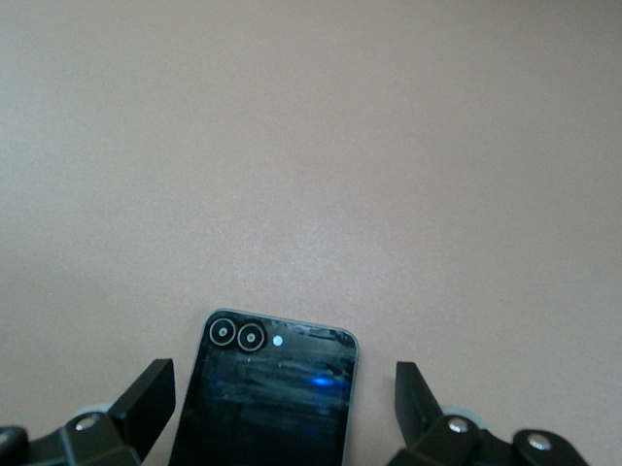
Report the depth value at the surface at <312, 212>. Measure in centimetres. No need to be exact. about 21 cm
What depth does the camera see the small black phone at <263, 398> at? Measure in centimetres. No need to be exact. about 16 cm
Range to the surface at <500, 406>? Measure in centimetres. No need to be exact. about 17 cm
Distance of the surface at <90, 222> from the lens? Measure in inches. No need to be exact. about 8 in
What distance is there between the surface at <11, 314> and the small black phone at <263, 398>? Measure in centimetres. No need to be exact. about 14 cm
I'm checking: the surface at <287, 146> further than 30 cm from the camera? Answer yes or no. no
